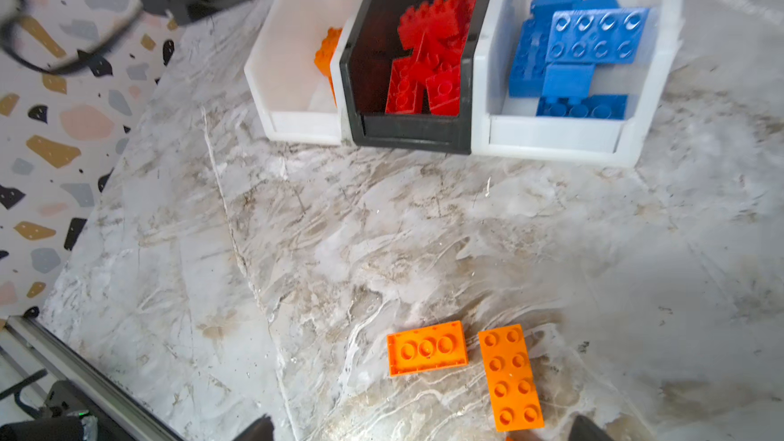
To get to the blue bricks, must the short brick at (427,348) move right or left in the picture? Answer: right
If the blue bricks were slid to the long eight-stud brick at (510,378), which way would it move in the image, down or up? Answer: down
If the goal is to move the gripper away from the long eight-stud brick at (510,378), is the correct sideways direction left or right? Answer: left
